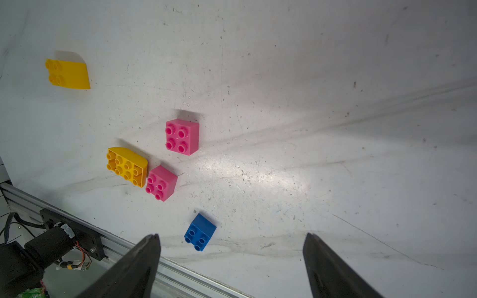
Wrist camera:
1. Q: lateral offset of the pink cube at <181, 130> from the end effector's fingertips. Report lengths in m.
left: 0.055
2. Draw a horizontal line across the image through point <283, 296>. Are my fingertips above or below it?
above
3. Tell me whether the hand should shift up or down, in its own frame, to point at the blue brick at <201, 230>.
down
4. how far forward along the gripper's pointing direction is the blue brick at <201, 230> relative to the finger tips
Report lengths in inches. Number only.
3.5
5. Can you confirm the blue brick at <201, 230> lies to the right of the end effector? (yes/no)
no
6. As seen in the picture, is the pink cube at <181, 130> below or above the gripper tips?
above
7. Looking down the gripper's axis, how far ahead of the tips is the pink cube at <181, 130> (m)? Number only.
0.105
